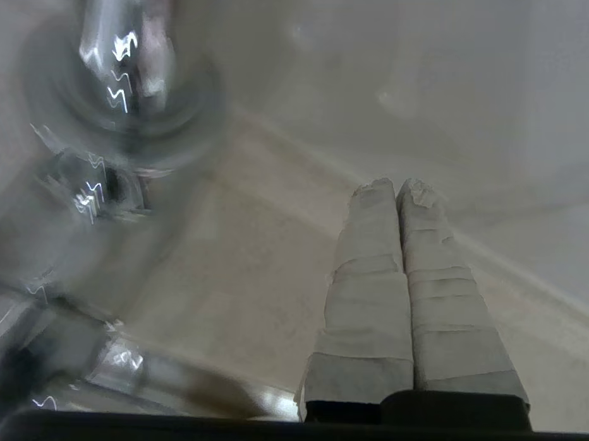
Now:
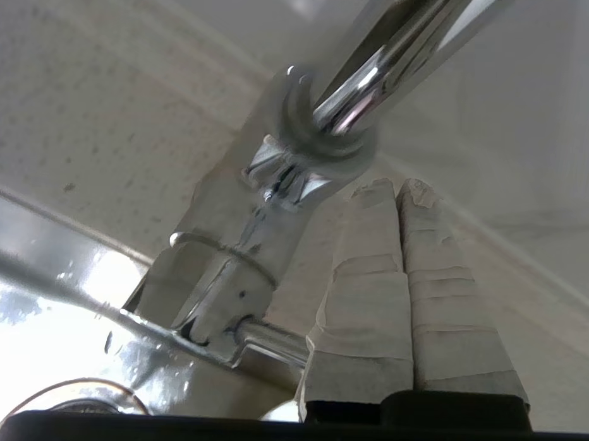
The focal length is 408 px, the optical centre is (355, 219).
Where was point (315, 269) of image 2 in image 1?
[219, 283]
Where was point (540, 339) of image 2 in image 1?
[508, 336]
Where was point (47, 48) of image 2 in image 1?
out of view
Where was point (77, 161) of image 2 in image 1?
out of view
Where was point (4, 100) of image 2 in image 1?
out of view
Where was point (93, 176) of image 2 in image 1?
out of view
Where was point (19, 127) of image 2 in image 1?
out of view
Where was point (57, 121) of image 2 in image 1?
out of view
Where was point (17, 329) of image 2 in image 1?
out of view
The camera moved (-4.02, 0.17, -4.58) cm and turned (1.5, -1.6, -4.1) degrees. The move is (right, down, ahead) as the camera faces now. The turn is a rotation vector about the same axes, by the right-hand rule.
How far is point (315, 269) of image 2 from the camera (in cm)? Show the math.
In image 1: (219, 283)
Lens distortion: small
Without the rotation = (219, 283) rotated by (-1.5, 1.6, 4.1) degrees = (226, 284)
Disparity in x = 226 - 315 = -89 px
Pixels from centre = 226 - 355 = -129 px
Depth = (focal length * move right - pixels from centre * move ahead) / disparity = (408 * (-4.02) - (-129) * (-4.58)) / (-89) = (-1640.16 - 590.82) / (-89) = -2230.98 / (-89) = 25.1 cm
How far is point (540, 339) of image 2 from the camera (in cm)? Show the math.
In image 1: (508, 336)
Lens distortion: small
Without the rotation = (508, 336) rotated by (-1.5, 1.6, 4.1) degrees = (513, 360)
Disparity in x = 513 - 540 = -27 px
Pixels from centre = 513 - 355 = 158 px
Depth = (focal length * move right - pixels from centre * move ahead) / disparity = (408 * (-4.02) - 158 * (-4.58)) / (-27) = (-1640.16 - (-723.64)) / (-27) = -916.52 / (-27) = 33.9 cm
